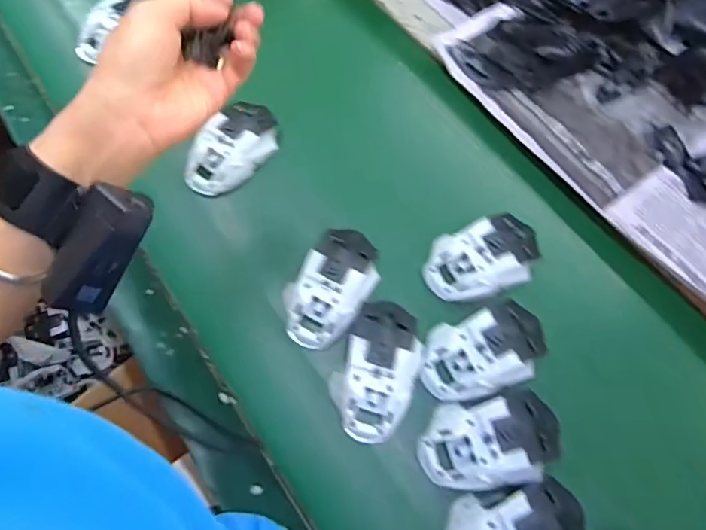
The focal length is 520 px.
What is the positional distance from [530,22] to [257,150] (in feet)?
1.204

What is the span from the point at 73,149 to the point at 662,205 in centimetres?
54.9

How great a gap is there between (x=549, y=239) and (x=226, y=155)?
330mm

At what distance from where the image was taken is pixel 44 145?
26.2 cm

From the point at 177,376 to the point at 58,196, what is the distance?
0.773 ft

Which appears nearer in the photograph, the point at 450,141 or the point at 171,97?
the point at 171,97

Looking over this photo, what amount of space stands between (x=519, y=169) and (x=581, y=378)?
8.21 inches

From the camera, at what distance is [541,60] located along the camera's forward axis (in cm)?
61.1

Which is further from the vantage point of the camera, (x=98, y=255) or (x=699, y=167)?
(x=699, y=167)

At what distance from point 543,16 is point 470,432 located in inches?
18.82

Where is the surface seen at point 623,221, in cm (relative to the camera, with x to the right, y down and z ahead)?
(27.2, -4.7, 54.9)

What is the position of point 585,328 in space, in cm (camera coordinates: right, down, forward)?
(21.5, 5.6, 51.8)

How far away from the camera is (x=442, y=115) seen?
22.79 inches

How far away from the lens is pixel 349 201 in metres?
0.599

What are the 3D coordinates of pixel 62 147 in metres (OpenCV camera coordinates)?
(-0.157, -0.064, 0.264)

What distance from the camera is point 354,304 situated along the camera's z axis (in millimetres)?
479

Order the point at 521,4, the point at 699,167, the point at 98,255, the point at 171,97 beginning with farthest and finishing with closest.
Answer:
1. the point at 521,4
2. the point at 699,167
3. the point at 171,97
4. the point at 98,255

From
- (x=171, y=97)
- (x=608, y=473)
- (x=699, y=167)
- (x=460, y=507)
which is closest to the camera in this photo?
(x=171, y=97)

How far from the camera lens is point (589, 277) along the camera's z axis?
51.9 centimetres

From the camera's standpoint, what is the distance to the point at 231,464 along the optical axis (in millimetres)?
441

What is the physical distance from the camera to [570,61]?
0.609 m

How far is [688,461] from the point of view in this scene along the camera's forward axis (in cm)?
48.3

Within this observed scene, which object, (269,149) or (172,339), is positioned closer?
(172,339)
